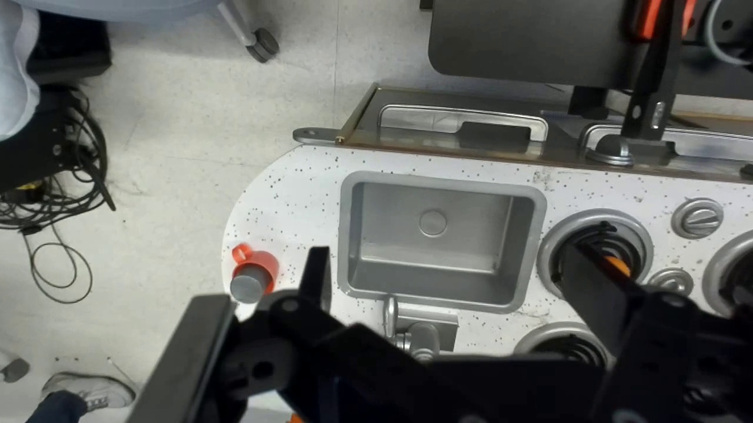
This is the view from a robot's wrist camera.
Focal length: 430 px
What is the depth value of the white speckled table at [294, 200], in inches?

21.7 in

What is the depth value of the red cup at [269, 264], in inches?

22.3 in

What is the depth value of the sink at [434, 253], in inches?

25.0 in

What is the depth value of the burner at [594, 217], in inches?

20.4 in

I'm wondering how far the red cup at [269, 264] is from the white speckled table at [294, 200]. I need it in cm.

9.3 cm

